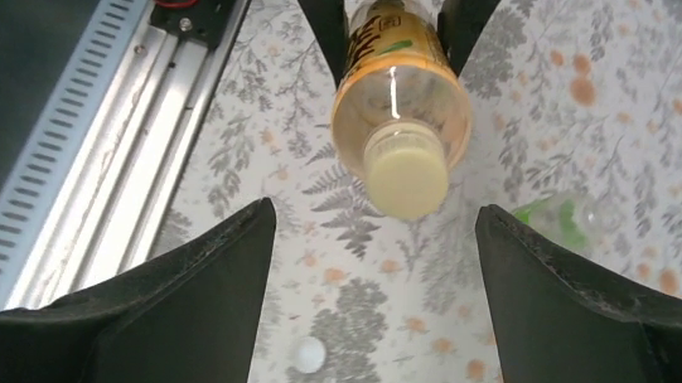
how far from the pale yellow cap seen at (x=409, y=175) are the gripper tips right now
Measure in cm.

2.8

